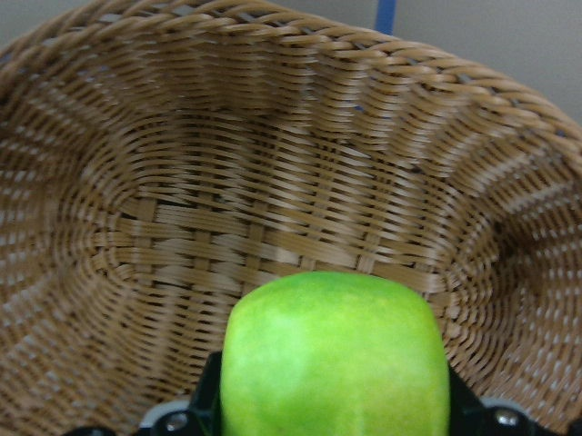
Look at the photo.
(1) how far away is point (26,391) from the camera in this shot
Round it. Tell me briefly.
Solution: The depth is 22 cm.
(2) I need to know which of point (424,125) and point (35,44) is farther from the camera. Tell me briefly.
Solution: Point (424,125) is the farther one.
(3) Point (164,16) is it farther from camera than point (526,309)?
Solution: No
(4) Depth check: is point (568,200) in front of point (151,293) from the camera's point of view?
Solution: Yes
